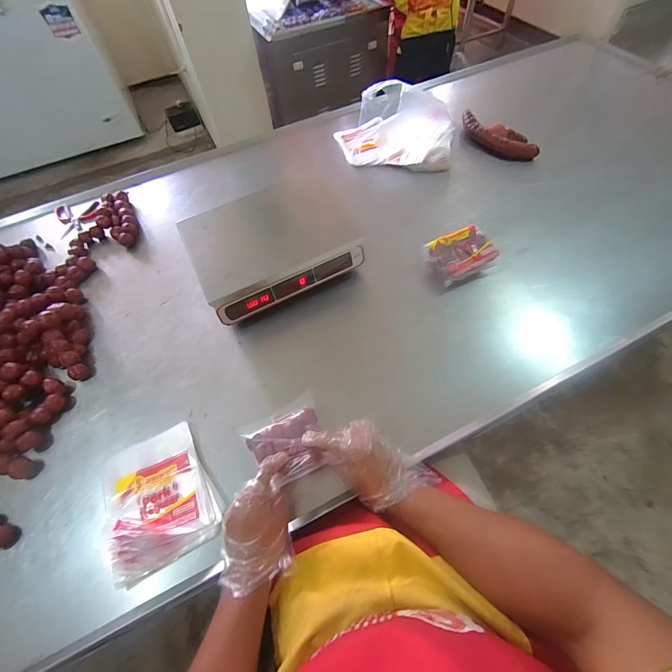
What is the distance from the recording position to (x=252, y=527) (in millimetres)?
470

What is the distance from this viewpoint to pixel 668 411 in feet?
4.400

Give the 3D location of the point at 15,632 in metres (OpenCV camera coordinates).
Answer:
(-0.483, 0.447, 0.511)

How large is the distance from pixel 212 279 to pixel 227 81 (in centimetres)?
152.7

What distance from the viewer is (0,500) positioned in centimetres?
58.4

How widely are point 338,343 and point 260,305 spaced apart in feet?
0.621

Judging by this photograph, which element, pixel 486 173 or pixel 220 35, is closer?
pixel 486 173

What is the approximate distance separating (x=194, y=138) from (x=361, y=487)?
2.670 m

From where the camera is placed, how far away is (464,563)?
42.3cm

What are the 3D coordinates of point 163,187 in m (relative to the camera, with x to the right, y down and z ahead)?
(-0.510, -0.438, 0.979)

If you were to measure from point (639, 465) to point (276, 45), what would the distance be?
7.531ft

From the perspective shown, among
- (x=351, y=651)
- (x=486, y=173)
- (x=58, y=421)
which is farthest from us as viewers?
(x=486, y=173)

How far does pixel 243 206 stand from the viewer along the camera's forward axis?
772 millimetres

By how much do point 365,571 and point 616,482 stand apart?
1.335m

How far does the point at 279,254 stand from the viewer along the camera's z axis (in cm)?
72.1

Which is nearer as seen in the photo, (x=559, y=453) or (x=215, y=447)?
(x=215, y=447)

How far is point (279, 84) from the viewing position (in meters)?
1.705

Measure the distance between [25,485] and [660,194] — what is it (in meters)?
1.536

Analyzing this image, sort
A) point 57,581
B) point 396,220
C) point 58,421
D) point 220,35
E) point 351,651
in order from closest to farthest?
point 351,651, point 57,581, point 58,421, point 396,220, point 220,35

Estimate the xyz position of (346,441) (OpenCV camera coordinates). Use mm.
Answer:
(16, 163, 517)

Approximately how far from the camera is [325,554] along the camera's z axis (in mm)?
489

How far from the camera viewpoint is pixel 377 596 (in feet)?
1.340
